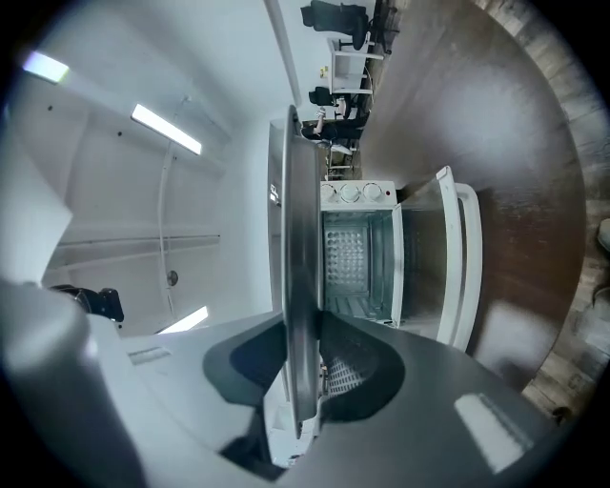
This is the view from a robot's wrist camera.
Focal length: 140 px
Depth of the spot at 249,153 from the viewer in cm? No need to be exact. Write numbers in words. two hundred seventy-eight centimetres
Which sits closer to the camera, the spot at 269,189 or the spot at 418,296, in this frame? the spot at 418,296
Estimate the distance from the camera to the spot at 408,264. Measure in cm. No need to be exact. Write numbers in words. thirty-two centimetres
